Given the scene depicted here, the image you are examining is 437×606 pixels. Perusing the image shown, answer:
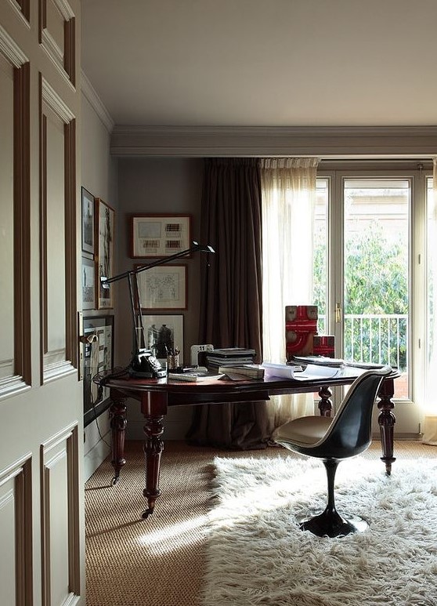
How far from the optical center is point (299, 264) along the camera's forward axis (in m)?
4.99

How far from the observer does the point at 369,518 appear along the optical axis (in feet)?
10.1

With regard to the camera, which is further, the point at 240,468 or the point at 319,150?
the point at 319,150

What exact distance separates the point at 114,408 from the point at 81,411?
171 cm

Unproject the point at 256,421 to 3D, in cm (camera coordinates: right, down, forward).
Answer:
(30, 94, 487)

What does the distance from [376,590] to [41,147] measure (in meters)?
1.98

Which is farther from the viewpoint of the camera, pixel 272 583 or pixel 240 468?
pixel 240 468

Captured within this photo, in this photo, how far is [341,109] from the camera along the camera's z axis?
14.2 ft

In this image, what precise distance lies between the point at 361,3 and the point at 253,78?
1.01m

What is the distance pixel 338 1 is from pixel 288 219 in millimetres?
2307

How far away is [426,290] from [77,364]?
3849 millimetres

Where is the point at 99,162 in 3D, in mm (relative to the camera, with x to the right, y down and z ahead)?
(-841, -993, 4340)

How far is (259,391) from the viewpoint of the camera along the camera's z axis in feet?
10.6

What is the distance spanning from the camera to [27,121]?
1.53 metres

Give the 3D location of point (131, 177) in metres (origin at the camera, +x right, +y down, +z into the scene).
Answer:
(-0.72, -1.03, 5.05)

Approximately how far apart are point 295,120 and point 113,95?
1.39 meters

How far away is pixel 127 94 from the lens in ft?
13.2

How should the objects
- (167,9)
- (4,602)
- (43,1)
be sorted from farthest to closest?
(167,9) > (43,1) > (4,602)

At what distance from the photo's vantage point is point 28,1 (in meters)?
1.53

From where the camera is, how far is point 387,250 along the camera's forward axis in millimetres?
5145

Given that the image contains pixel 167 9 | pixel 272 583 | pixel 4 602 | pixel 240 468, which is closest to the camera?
pixel 4 602

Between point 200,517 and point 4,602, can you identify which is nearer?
point 4,602

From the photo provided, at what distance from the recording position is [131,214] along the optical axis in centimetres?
502
